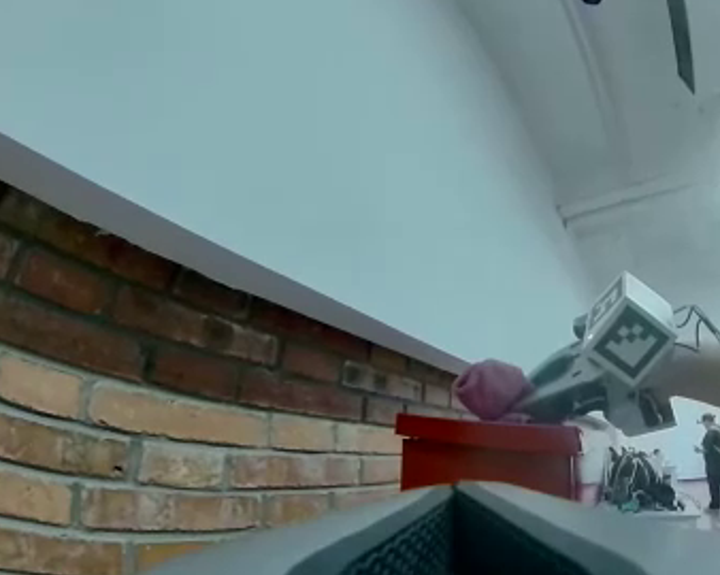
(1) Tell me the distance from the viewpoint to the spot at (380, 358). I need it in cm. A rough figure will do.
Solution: About 65 cm.
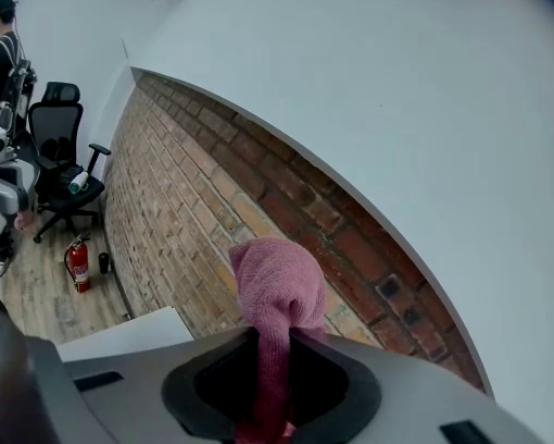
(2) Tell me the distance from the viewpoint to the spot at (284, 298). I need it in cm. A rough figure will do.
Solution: About 9 cm.
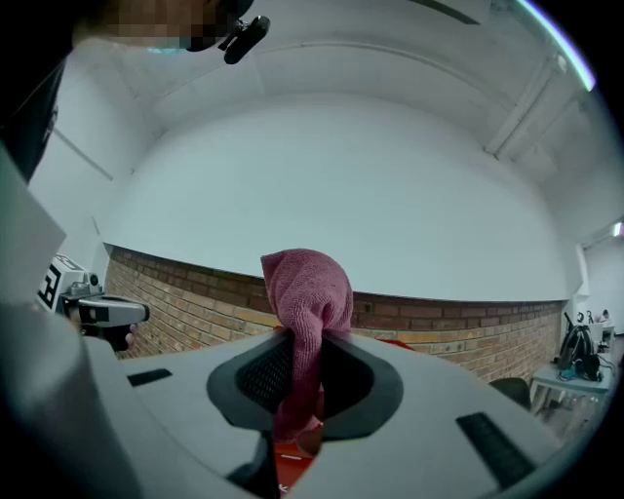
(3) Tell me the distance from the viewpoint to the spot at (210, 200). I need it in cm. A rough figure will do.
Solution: About 63 cm.
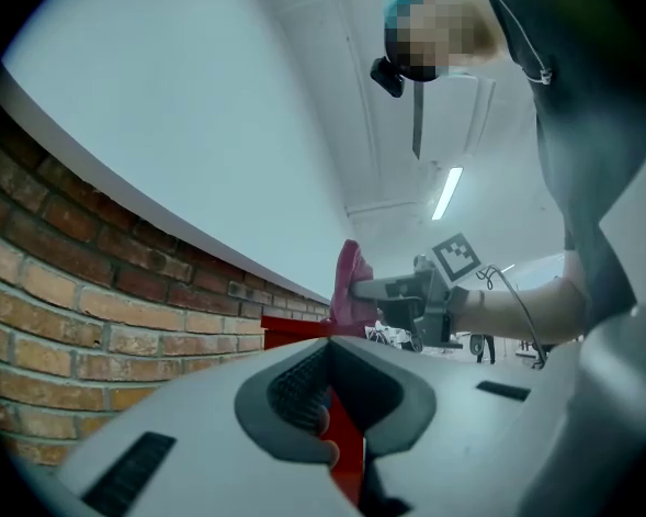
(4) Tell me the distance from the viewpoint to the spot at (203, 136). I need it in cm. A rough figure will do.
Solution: About 26 cm.
